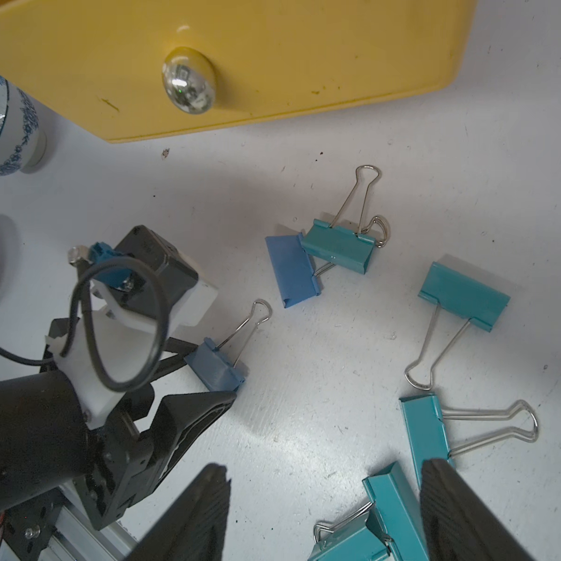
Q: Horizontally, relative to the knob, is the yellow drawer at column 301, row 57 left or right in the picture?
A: Right
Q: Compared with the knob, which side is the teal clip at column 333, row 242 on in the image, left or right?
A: Right
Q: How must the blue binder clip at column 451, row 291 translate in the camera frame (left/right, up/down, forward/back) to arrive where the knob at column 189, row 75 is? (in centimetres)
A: Left 14.4 centimetres, up 8.1 centimetres, back 7.9 centimetres
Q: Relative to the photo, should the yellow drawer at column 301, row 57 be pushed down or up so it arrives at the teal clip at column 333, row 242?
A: Down
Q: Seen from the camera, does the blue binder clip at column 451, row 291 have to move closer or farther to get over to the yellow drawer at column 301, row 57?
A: Closer
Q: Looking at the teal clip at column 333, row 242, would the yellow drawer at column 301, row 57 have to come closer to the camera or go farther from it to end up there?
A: Farther
